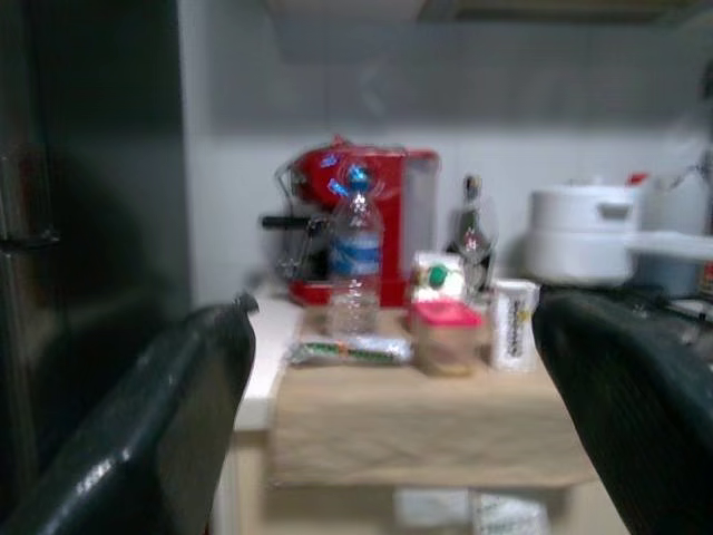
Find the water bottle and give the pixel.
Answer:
(353,263)

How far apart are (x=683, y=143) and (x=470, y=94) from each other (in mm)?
506

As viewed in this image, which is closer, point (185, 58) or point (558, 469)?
point (558, 469)

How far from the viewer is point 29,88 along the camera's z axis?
40.3 centimetres

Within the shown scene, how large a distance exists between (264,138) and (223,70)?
15.6 cm

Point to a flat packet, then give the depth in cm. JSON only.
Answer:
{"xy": [351, 352], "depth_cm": 50.5}

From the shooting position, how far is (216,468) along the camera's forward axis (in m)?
0.08

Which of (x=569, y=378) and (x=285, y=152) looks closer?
(x=569, y=378)

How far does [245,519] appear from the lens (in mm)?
469

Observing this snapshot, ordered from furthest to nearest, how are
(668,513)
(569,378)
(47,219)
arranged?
(47,219) → (569,378) → (668,513)

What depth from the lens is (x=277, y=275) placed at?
3.215 feet

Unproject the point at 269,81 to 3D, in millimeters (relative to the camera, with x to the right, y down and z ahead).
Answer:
(-198, -394, 916)

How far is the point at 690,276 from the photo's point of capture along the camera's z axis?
2.741ft

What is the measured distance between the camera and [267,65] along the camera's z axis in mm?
911

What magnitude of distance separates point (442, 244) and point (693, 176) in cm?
56.7

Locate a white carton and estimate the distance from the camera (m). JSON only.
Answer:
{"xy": [511, 324], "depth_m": 0.495}

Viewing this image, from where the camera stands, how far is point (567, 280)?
815 mm

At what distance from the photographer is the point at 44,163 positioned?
0.43 m

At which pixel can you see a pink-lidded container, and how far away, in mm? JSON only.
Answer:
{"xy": [447, 333], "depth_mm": 469}

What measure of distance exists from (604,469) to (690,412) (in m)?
0.02

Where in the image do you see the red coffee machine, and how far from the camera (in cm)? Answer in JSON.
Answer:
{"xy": [394, 212], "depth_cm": 76.7}

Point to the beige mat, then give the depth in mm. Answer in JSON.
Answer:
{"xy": [412, 429], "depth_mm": 436}

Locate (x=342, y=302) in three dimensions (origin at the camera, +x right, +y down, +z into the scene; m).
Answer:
(-0.029, 0.036, 0.570)
